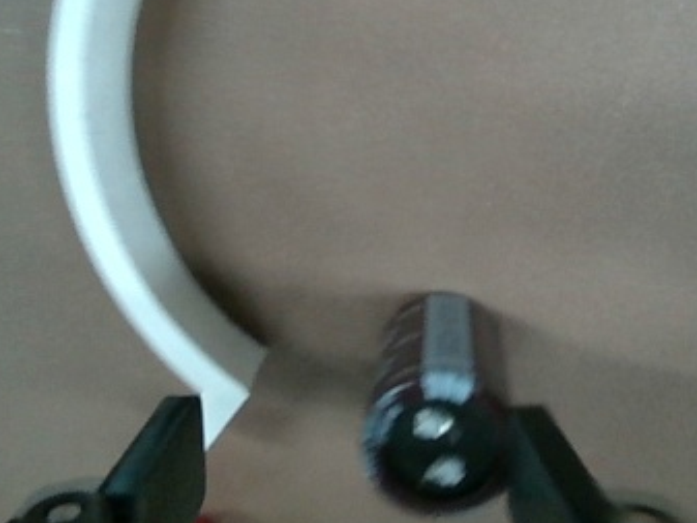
the capacitor @ (437, 416) width estimate: 2.4 centimetres.
the capacitor @ (437, 416) distance from lens: 14.2 centimetres.
